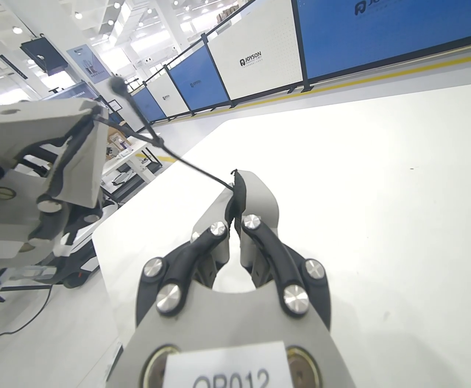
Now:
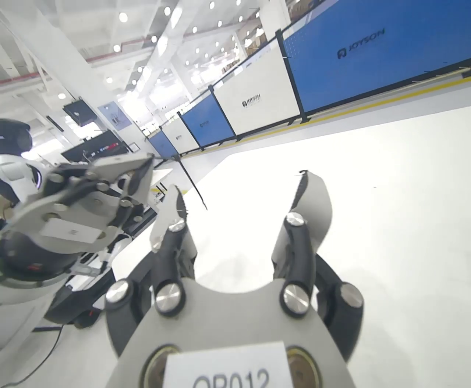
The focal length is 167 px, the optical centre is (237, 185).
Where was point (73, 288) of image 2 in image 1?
[55, 254]
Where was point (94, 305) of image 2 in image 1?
[82, 267]
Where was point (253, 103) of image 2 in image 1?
[252, 62]
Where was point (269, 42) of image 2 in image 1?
out of view
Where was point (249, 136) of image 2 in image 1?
[245, 102]
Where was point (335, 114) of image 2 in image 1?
[340, 83]
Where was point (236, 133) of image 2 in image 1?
[231, 97]
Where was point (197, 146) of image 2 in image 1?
[187, 109]
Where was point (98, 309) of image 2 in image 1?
[87, 271]
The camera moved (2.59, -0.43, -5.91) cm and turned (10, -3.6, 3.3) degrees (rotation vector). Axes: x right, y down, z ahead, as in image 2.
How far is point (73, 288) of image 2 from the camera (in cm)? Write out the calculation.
Same point in image 1: (55, 254)
Lens distortion: too large to triangulate
Depth ~ 118.5 cm
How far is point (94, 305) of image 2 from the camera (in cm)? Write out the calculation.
Same point in image 1: (82, 267)
Lens distortion: too large to triangulate
Depth ~ 125.4 cm
